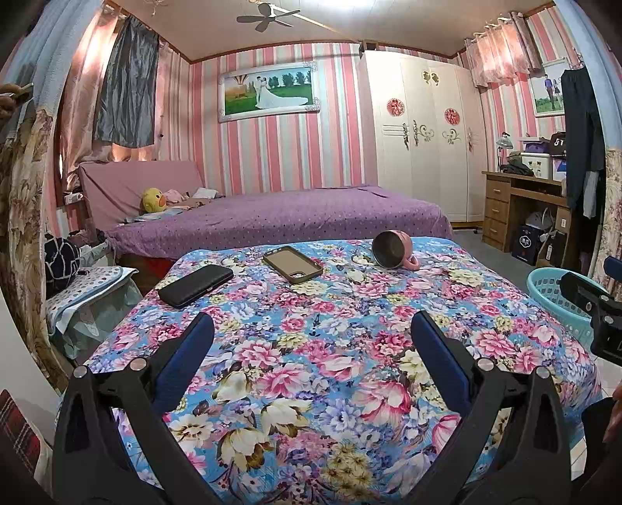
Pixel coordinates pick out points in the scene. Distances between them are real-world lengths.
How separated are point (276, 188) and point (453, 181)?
2.25 metres

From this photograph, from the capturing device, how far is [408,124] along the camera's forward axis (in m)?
2.26

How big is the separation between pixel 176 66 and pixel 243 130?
1406 mm

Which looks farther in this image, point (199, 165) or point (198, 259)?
point (199, 165)

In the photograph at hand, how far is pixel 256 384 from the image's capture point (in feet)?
0.72

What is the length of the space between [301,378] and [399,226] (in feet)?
3.51

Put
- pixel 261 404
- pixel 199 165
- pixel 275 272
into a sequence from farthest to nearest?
pixel 199 165, pixel 275 272, pixel 261 404

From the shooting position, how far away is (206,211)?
1.66 meters

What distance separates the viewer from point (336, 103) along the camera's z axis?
2741 mm

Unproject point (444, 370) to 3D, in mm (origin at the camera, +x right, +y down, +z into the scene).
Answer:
(52, 48, 75)

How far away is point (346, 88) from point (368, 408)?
3.39 metres

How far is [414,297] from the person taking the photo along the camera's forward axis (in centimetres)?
35.8

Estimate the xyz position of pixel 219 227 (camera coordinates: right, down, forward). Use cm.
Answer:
(-46.9, -10.5, 117.6)

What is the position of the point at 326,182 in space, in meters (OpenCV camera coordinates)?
(0.200, -0.845, 3.066)

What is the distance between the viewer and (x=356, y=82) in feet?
8.66

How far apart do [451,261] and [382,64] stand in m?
2.69

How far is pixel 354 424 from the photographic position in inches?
6.54

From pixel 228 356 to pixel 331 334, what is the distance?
13.5 centimetres

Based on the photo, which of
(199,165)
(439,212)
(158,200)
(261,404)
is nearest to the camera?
(261,404)

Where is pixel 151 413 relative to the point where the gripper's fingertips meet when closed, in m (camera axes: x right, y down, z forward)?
(-0.046, 0.013, -0.086)

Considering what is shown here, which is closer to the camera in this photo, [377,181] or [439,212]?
[439,212]

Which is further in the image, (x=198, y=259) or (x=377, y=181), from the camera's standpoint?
(x=377, y=181)

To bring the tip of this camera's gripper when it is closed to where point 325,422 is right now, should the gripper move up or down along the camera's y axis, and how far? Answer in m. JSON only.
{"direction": "down", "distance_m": 0.121}

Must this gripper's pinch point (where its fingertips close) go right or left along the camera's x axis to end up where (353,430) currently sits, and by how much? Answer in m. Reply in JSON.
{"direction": "right", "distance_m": 0.037}

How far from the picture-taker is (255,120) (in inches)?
109.83

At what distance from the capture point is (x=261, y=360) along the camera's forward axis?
10.21 inches

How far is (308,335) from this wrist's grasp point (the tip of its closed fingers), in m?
0.18
